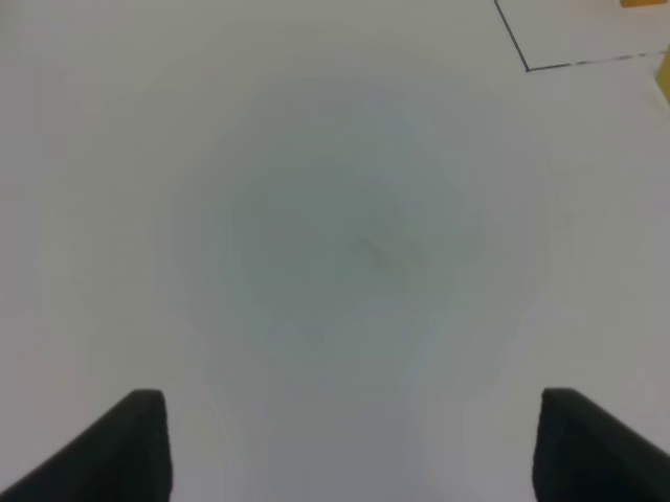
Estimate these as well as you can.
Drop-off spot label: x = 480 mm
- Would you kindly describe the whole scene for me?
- The view is mostly a plain, pale grey surface with a soft shadow across the middle. A thin dark line forms a corner near the top right, with small parts of orange and yellow things cut off at the edge nearby. Two blurry black gripper fingers show at the bottom corners.
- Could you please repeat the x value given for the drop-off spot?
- The x value given for the drop-off spot is 480 mm.
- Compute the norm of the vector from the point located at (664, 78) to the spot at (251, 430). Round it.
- ~0.40 m
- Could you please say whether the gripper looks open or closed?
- It looks open.
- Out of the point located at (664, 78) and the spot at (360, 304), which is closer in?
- the spot at (360, 304)
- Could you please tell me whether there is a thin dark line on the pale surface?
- Yes, there is.
